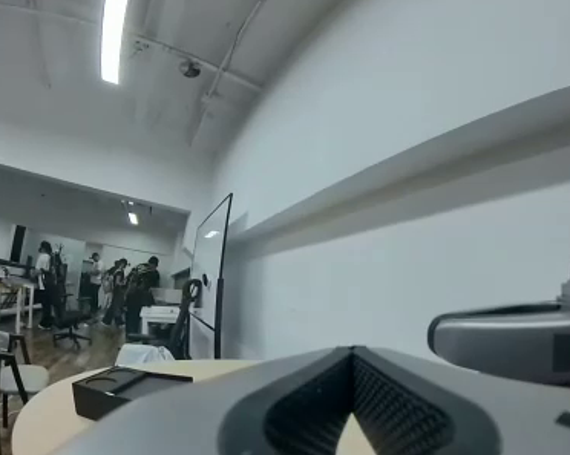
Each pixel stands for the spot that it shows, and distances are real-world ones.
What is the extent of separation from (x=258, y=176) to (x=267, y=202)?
1.185ft

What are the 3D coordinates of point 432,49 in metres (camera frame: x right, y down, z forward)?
(0.469, -0.640, 0.581)

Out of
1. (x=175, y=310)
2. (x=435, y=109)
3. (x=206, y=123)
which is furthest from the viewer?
(x=206, y=123)

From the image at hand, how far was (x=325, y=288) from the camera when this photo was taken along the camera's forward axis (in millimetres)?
1026

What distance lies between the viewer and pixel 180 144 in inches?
137.81

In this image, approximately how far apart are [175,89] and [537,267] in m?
3.539

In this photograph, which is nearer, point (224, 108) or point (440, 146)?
point (440, 146)

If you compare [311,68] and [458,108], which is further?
[311,68]

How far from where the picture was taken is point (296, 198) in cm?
109.4

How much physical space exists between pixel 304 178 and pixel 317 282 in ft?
1.644

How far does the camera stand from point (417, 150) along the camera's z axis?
0.582 metres

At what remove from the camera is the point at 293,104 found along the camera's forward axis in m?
1.467

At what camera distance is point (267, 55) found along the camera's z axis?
2004 mm

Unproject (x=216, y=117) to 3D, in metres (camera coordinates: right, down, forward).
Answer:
(-0.912, -1.392, 2.887)

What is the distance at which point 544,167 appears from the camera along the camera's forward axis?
0.351 meters

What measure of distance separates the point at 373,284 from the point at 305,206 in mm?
498

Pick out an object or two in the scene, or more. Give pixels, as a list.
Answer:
- black box (129, 386)

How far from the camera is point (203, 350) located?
281.6 cm
